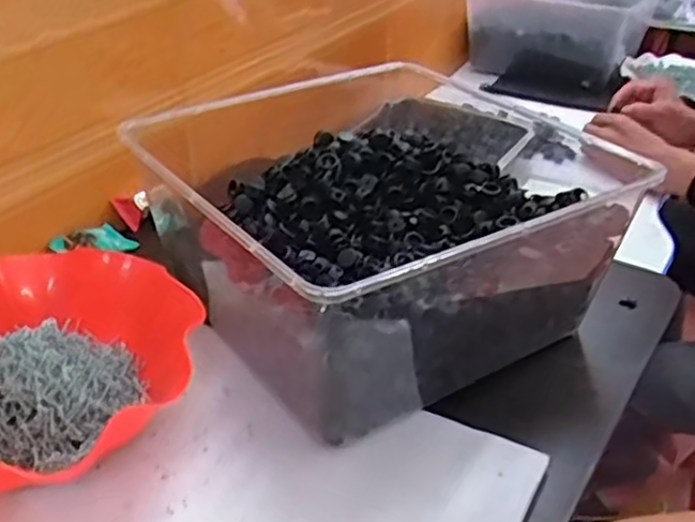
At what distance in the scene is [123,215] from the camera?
2.408ft

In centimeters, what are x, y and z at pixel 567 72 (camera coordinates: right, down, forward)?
(42.8, -36.7, 144.0)

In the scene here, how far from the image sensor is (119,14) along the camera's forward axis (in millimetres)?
712

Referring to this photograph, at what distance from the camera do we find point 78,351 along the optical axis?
1.669 feet

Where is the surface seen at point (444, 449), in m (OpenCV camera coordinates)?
(0.066, 0.128, 0.486)

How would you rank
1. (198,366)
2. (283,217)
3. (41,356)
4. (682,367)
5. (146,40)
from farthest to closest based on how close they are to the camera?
(682,367) → (146,40) → (283,217) → (198,366) → (41,356)

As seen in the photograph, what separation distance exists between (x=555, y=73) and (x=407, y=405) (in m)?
1.116

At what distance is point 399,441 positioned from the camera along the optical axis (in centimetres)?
48.5

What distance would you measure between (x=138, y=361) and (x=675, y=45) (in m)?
1.396

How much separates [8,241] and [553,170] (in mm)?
752

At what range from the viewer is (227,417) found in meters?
0.503

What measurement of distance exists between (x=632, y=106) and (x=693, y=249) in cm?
31.7

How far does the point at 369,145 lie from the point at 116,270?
24.7 centimetres

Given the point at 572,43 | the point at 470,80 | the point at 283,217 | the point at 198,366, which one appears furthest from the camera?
the point at 470,80

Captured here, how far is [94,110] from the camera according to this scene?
0.722 meters

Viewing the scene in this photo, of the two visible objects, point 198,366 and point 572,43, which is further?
point 572,43

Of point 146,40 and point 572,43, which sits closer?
point 146,40

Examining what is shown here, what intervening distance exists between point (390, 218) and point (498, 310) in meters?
0.154

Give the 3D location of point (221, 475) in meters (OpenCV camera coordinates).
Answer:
(-0.082, 0.138, 0.457)

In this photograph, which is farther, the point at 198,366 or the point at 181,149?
the point at 181,149

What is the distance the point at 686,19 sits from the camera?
1.539 meters

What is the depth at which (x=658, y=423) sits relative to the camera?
94.9 centimetres

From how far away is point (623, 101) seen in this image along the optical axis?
109.4 centimetres
